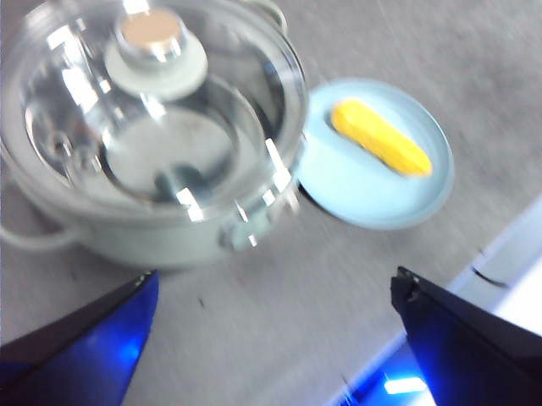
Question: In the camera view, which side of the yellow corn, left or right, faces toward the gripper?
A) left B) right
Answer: A

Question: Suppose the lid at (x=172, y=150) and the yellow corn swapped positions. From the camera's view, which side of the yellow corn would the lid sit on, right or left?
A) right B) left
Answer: A

